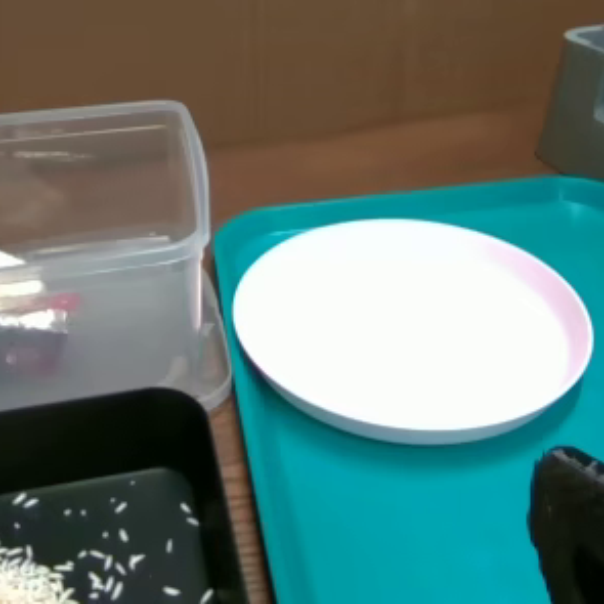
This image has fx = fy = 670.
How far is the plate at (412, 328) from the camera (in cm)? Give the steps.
Actual size ≈ 18.1 cm
Opposite edges: (236, 331), (590, 331)
Size in the image = 590 - 236 = 354 px
Depth = focal length · actual size / size in the image = 670 · 18.1 / 354 = 34.3 cm
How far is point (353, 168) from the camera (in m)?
0.58
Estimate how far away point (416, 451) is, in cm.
30.3
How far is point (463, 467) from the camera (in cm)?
29.4
